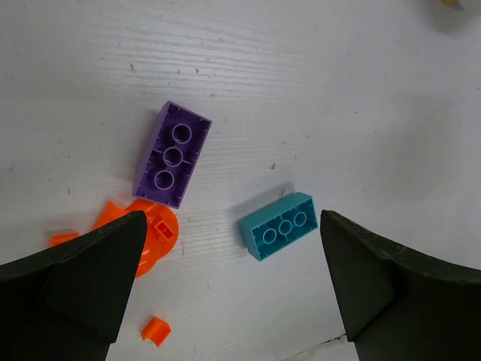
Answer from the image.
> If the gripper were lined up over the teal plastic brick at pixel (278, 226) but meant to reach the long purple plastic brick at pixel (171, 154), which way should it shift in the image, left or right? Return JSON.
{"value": "left"}
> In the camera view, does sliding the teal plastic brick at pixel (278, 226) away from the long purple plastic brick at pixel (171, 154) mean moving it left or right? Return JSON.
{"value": "right"}
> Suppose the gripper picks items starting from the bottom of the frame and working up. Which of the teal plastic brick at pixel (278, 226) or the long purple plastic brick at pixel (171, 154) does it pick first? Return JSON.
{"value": "the teal plastic brick"}
